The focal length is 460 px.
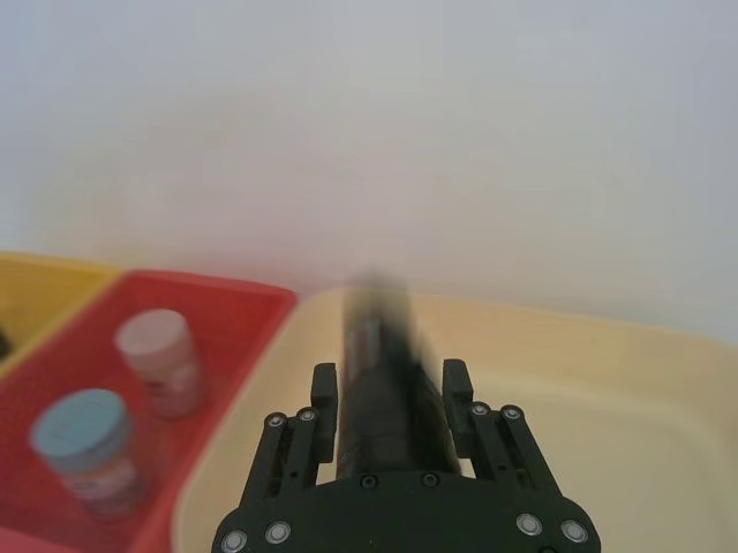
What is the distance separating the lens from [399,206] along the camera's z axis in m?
0.430

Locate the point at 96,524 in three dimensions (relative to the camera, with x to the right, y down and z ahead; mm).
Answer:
(-215, 195, 351)

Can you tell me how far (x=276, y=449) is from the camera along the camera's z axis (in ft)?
0.449

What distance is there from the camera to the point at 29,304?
0.562 m

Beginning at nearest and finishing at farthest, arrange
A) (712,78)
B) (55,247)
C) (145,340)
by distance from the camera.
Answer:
(712,78) → (145,340) → (55,247)

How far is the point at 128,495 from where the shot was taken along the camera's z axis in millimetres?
350

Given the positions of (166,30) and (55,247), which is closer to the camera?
(166,30)

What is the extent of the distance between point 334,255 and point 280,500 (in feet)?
1.283

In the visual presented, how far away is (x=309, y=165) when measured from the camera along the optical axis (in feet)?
1.445

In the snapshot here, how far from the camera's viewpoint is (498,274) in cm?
43.1

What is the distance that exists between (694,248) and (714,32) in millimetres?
161

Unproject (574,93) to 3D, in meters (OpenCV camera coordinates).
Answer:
(0.147, -0.132, 0.325)

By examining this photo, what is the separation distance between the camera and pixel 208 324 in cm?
49.8

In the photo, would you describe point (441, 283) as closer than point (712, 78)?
No

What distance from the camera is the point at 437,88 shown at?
358 millimetres

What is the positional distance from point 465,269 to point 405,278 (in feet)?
0.215

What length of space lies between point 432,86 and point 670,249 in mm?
235

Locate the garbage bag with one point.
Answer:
[371,323]
